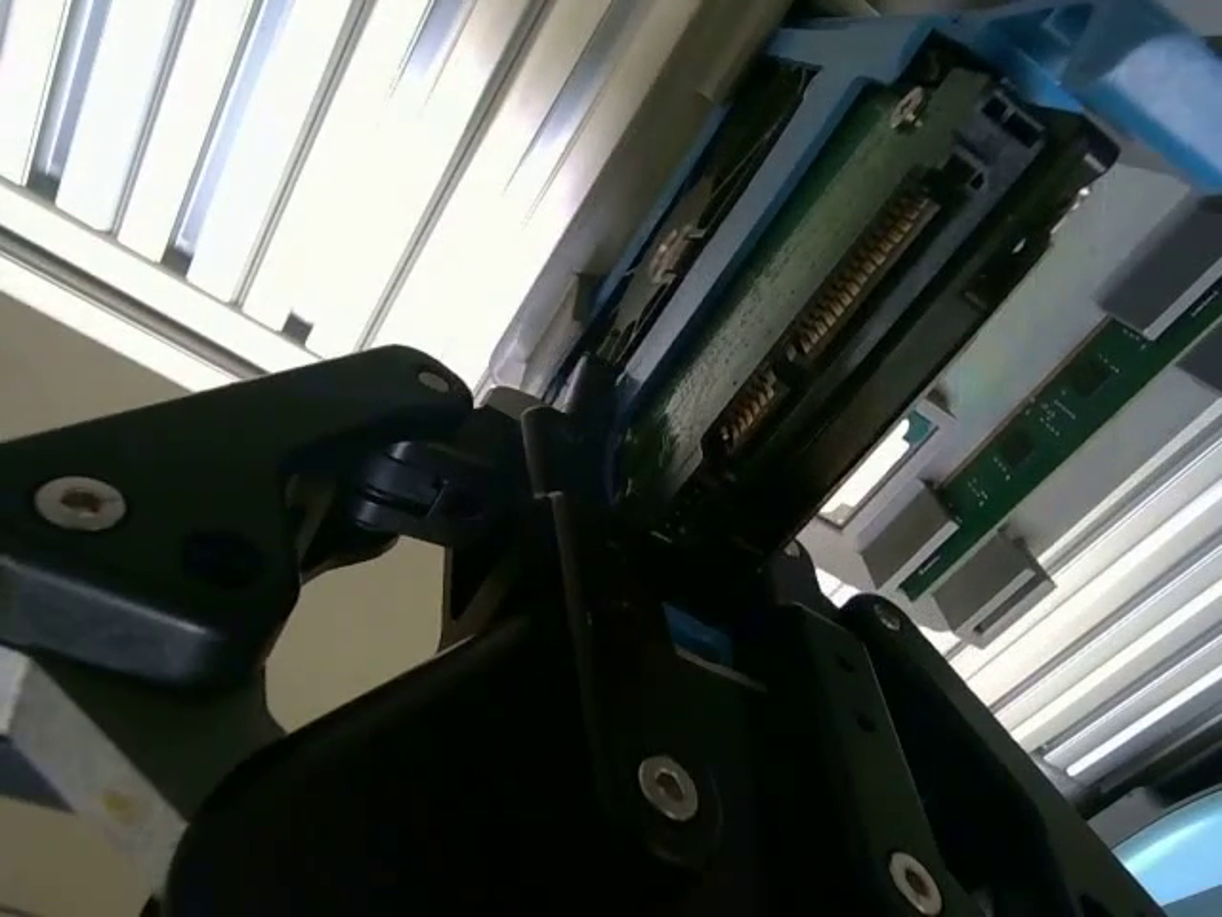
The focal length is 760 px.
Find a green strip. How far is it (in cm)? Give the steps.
Location: (1117, 362)
Endpoints: (1029, 401), (1074, 450)
Apparent span = √((1074 - 1029)² + (450 - 401)²) = 67 px
Actual span ≈ 2.0 cm
Distance = focal length · actual span / apparent span = 760 · 2.0 / 67 = 22.7 cm
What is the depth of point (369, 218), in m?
0.233
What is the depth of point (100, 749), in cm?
6.0
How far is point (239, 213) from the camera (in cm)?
23.4
